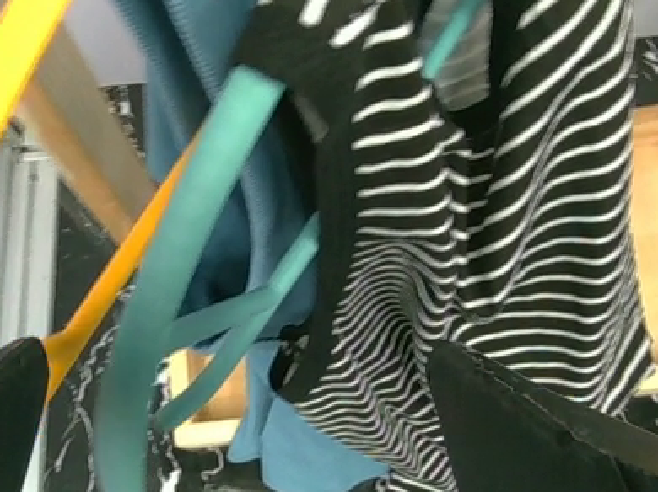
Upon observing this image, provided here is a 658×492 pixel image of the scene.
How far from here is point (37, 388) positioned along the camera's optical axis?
132 millimetres

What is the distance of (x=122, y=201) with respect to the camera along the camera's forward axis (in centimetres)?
30.2

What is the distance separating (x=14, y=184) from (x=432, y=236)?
585mm

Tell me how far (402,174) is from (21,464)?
0.349ft

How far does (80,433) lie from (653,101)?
617 mm

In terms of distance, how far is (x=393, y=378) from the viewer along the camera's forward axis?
27.5 cm

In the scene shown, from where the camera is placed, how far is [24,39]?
10.5 centimetres

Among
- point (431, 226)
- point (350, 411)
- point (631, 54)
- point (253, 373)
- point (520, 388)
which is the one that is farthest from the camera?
point (253, 373)

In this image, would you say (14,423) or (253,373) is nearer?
(14,423)

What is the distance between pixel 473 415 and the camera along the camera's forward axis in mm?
126

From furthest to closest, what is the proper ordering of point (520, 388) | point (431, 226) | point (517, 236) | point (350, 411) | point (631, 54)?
point (350, 411)
point (517, 236)
point (631, 54)
point (431, 226)
point (520, 388)

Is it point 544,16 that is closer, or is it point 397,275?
point 544,16

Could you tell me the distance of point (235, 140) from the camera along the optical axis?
11.5 cm

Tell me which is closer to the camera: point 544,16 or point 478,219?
point 544,16

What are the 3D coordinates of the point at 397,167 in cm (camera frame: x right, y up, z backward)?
(1.6, 1.9, -16.0)

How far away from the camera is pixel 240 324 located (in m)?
0.174

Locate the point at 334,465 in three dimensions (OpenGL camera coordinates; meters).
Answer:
(0.004, -0.165, -0.492)

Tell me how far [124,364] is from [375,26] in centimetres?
8.1

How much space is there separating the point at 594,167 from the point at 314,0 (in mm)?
140

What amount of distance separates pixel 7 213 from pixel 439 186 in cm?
58.6

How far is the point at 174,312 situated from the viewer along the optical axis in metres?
0.124

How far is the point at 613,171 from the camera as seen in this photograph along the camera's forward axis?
22.4 cm

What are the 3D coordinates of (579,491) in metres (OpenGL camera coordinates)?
(0.032, -0.032, -0.088)
